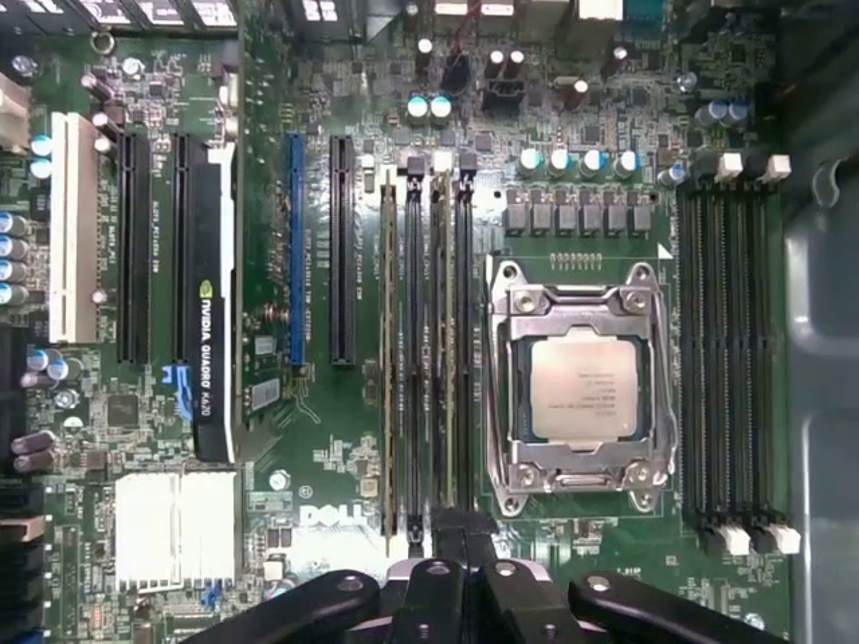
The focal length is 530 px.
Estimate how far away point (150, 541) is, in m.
0.198
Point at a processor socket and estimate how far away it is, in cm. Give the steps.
Pixel: (577, 401)
Edge pixels: (485, 386), (669, 383)
Span in pixels = sqrt((669 - 485)**2 + (386 - 383)**2) = 184 px
Physical span ~ 7.5 cm
Depth = focal length * physical span / span in pixels = 530 * 7.5 / 184 = 21.6 cm
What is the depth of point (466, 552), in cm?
12.7
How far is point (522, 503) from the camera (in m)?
0.215
